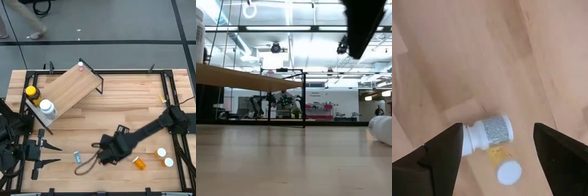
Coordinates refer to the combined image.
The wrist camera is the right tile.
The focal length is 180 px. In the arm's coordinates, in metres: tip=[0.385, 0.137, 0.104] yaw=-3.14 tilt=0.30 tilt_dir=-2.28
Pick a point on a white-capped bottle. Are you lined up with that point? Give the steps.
White-capped bottle: at (488, 132)
Spot straight below the gripper: (474, 101)
Gap right in the picture ≈ 0.011 m
Gap up in the picture ≈ -0.031 m
Picture right, in the arm's axes = (cos(yaw), sin(yaw)) = (cos(-3.14), sin(-3.14)) = (-1.000, -0.002)
Picture up, in the arm's axes = (-sin(yaw), cos(yaw)) = (0.002, -1.000)
Move = gap right · picture right + gap up · picture up = 0.011 · (-1.000, -0.002) + (-0.031) · (0.002, -1.000) = (-0.011, 0.031) m
New position = tip + move = (0.385, 0.137) + (-0.011, 0.031) = (0.374, 0.168) m
Length of the move = √((-0.011)² + 0.031²) = 0.033 m
Lined up (within 0.02 m)? 0.033 ≥ 0.02, so no
